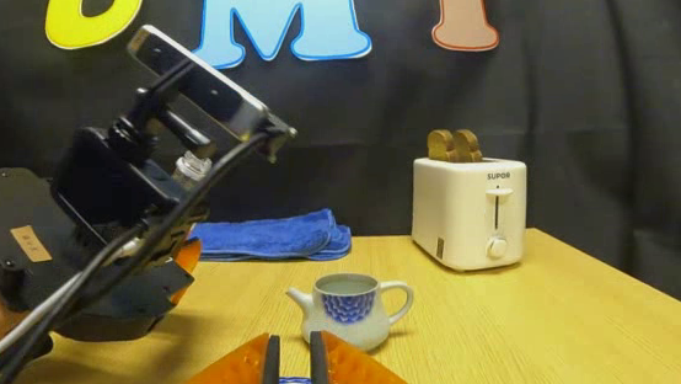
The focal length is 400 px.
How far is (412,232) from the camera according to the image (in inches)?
26.09

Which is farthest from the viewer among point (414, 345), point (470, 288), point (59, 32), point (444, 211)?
point (59, 32)

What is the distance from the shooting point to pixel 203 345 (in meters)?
0.32

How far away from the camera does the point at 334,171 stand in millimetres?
710

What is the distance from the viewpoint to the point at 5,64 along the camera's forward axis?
0.62 meters

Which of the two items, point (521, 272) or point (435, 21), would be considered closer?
point (521, 272)

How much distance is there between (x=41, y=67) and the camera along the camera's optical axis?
24.74 inches

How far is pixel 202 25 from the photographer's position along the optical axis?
0.67 m

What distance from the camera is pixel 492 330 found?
33.8cm

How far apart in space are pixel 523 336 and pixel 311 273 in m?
0.30

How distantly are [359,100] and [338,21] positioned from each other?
0.583 feet

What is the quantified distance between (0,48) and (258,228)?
2.611 feet

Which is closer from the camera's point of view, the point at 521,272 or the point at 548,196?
the point at 521,272

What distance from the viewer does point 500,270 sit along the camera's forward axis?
1.642 feet

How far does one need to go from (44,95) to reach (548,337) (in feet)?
3.14

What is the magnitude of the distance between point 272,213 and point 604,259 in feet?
2.25

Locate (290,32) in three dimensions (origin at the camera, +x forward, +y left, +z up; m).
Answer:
(0.676, 0.087, 0.336)

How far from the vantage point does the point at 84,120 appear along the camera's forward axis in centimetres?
66.2

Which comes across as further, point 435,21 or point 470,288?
point 435,21

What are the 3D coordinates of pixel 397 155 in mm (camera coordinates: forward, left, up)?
(710, -105, 73)

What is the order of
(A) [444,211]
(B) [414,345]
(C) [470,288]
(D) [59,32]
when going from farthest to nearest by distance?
(D) [59,32] → (A) [444,211] → (C) [470,288] → (B) [414,345]

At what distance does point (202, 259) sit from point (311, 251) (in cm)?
17.1

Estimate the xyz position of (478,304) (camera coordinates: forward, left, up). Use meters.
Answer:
(0.401, -0.155, -0.141)
